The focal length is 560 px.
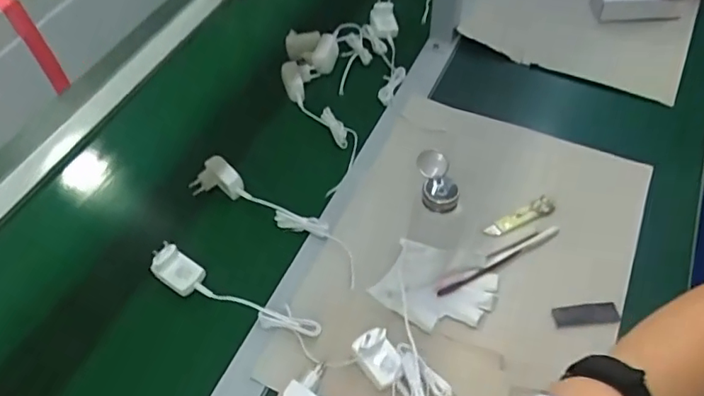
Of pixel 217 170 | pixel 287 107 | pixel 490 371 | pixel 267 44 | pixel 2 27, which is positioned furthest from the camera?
pixel 267 44

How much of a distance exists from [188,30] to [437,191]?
0.77 metres

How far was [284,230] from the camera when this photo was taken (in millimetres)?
743

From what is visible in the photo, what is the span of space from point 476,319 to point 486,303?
0.084 feet

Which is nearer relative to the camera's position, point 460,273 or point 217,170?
point 460,273

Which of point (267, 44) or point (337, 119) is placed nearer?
point (337, 119)

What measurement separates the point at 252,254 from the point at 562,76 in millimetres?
574

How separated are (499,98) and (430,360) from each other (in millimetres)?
537

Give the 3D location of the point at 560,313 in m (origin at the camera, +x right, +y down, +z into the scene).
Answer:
(0.243, 0.135, 0.649)

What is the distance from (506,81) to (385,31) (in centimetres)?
22.6

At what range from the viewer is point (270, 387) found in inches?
24.00

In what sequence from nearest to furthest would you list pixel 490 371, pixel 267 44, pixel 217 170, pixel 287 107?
pixel 490 371, pixel 217 170, pixel 287 107, pixel 267 44

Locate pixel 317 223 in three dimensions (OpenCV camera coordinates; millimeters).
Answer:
(-45, 33, 721)

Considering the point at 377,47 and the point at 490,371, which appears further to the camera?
the point at 377,47

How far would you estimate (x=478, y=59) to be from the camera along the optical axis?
0.95m

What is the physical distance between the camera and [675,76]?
1167mm

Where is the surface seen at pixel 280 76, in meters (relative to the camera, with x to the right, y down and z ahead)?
(-0.118, -0.199, 0.911)

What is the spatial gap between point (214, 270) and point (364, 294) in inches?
9.51

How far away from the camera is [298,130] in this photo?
919mm

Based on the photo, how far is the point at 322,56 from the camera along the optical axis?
0.92 metres

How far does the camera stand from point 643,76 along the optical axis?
1156 millimetres

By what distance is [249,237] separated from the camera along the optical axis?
2.512ft

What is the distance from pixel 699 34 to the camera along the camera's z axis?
3.325 ft
